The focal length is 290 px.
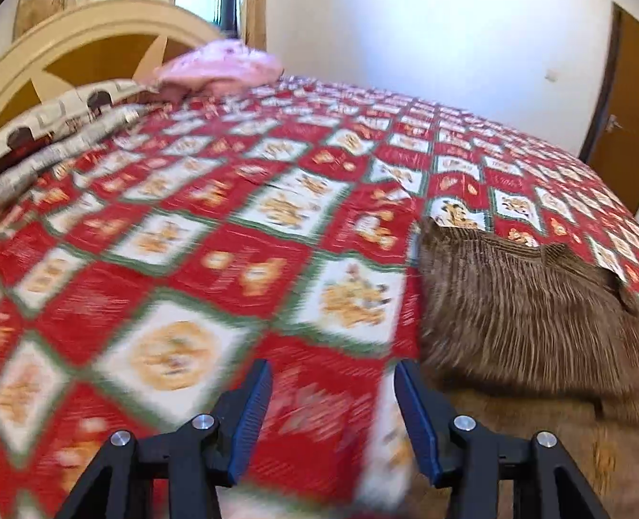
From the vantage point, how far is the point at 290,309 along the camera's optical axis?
20.4 cm

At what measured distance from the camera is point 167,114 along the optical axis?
690mm

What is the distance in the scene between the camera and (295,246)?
26.0 cm

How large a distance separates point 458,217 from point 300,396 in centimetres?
27.0

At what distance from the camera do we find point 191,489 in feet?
0.14

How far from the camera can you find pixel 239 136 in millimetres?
493

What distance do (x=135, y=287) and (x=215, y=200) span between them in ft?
0.46

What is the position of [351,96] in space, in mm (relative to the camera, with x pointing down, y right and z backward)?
(-575, 105, -912)

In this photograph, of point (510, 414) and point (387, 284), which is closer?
point (510, 414)

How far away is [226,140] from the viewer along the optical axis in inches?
18.97

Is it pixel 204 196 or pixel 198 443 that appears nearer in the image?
pixel 198 443

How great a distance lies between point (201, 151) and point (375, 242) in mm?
354

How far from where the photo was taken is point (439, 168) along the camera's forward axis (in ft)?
1.43

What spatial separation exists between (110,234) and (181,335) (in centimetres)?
17.2

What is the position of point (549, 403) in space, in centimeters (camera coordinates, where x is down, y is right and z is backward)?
(9.4, 15.8, -13.6)

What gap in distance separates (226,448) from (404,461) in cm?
10.4

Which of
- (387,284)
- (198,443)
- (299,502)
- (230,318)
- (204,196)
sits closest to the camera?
(198,443)

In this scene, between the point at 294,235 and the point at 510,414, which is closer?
the point at 510,414

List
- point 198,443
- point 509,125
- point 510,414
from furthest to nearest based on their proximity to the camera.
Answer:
point 509,125
point 510,414
point 198,443

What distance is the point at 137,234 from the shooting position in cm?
25.3

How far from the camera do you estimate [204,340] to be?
174mm

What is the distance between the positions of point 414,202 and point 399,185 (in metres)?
0.04

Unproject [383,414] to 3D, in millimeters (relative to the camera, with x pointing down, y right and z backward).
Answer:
(86, 35, -145)
